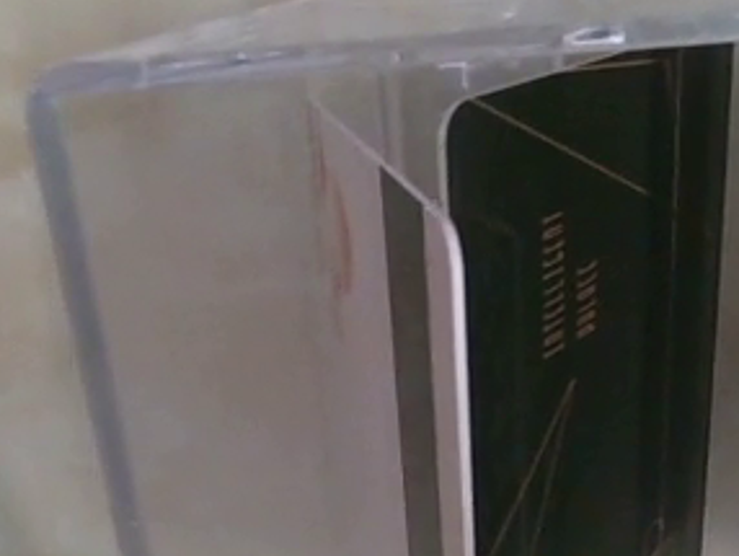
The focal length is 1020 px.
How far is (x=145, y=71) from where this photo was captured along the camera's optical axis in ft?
0.473

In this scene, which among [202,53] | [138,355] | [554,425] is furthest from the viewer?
[138,355]

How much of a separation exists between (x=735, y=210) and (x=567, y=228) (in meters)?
0.042

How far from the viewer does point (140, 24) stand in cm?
14.4

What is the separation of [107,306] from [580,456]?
79 mm

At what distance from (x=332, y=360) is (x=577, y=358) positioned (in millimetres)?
49

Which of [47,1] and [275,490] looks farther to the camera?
[275,490]

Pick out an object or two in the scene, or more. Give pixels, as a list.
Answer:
- clear plastic tray (195, 394)

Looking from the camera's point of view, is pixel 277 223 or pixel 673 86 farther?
pixel 277 223

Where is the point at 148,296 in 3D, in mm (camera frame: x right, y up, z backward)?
(-34, -3, -159)

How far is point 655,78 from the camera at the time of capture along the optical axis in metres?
0.127

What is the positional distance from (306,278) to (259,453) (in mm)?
32

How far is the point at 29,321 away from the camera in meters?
0.163

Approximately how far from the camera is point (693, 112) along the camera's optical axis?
0.441 ft

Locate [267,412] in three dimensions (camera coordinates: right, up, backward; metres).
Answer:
(-0.016, -0.022, -0.164)

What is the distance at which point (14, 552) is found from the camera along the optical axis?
0.589 feet

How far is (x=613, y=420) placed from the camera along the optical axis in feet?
0.417

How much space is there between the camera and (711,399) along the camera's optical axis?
0.153 metres
